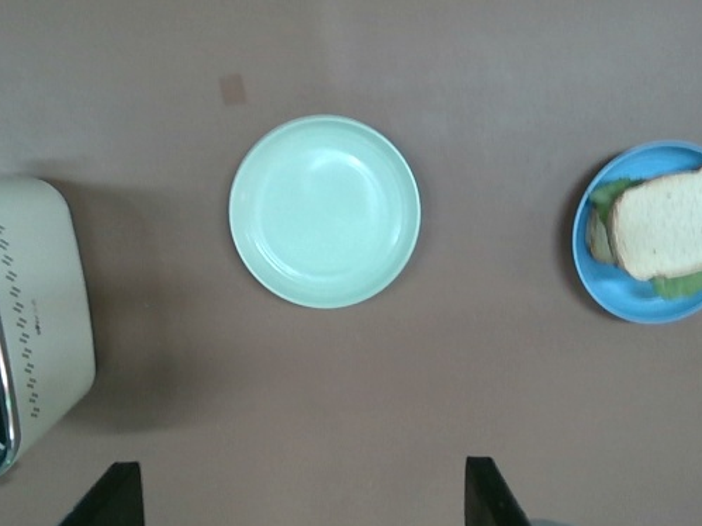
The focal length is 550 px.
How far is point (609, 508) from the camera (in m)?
0.673
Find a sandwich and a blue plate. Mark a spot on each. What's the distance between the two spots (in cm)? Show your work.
Sandwich: pixel (670, 229), depth ≈ 55.6 cm
Blue plate: pixel (324, 206), depth ≈ 58.5 cm
Difference across the image ≈ 35.8 cm
Depth difference = 58.5 - 55.6 = 2.9 cm
Straight-line distance = sqrt(difference across the image^2 + depth difference^2) = sqrt(35.8^2 + 2.9^2) = 35.9 cm
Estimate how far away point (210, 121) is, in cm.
57.2
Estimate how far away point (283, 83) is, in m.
0.569
